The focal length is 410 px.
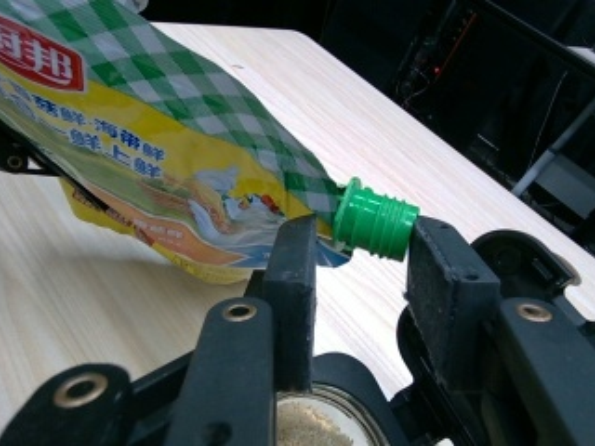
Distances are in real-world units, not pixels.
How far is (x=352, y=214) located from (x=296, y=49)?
58.6cm

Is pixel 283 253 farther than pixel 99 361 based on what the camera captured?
No

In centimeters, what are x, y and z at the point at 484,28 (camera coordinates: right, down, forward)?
(83.2, -86.7, 173.1)

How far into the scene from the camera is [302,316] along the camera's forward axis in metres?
0.076

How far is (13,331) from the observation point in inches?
8.49

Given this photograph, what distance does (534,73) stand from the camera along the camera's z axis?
1.708 meters

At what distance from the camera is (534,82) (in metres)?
1.707

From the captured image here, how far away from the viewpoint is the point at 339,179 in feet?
1.352

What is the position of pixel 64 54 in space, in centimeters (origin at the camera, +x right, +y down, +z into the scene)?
(-5.3, -3.8, 9.5)

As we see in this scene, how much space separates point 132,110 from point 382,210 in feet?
0.232

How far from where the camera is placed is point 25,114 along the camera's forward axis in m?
0.139

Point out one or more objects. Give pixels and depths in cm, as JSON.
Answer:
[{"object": "green cap", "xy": [376, 222], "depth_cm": 11.0}]

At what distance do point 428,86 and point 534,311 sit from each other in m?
2.110

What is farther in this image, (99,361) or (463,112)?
(463,112)

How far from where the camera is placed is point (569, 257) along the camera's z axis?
46.4 centimetres

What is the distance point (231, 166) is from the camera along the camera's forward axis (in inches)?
4.78

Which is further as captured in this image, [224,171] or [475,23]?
[475,23]

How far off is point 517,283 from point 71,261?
0.243 metres
